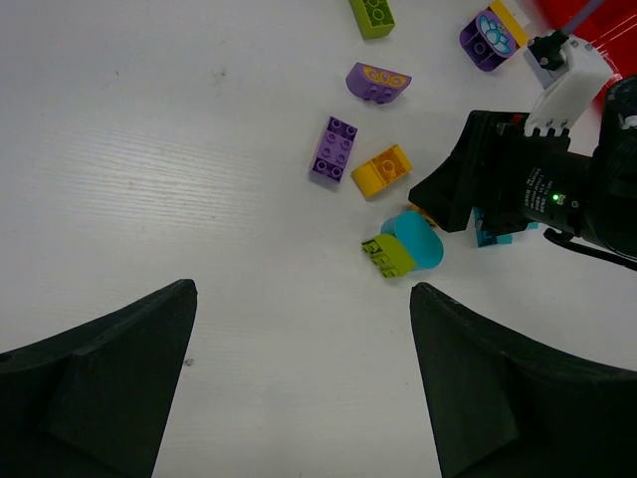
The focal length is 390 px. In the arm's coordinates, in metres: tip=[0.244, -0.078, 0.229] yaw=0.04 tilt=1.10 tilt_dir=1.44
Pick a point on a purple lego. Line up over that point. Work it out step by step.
Purple lego: at (372, 84)
Going straight down, the gripper lands at: (235, 307)
Offset right in the image ≈ 0.124 m
Offset up in the image ≈ 0.224 m
Image right, in the arm's axes = (cos(yaw), sin(yaw)) = (cos(0.04), sin(0.04)) = (0.999, 0.040)
Image up, in the arm's axes = (-sin(yaw), cos(yaw)) = (-0.040, 0.999)
Move = offset right · image right + offset up · image up = 0.124 · (0.999, 0.040) + 0.224 · (-0.040, 0.999) = (0.115, 0.229) m
Target = tip + move = (0.244, -0.078) + (0.115, 0.229) = (0.359, 0.151) m
Length of the move = √(0.115² + 0.229²) = 0.256 m
Lined up before the move (within 0.02 m)? 0.256 ≥ 0.02, so no
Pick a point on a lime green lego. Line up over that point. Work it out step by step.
Lime green lego: at (388, 254)
Going straight down, the gripper lands at: (235, 307)
Offset right in the image ≈ 0.137 m
Offset up in the image ≈ 0.050 m
Image right, in the arm's axes = (cos(yaw), sin(yaw)) = (cos(0.04), sin(0.04)) = (0.999, 0.040)
Image up, in the arm's axes = (-sin(yaw), cos(yaw)) = (-0.040, 0.999)
Move = offset right · image right + offset up · image up = 0.137 · (0.999, 0.040) + 0.050 · (-0.040, 0.999) = (0.135, 0.055) m
Target = tip + move = (0.244, -0.078) + (0.135, 0.055) = (0.379, -0.023) m
Length of the move = √(0.135² + 0.055²) = 0.146 m
Lined up before the move (within 0.02 m)? 0.146 ≥ 0.02, so no
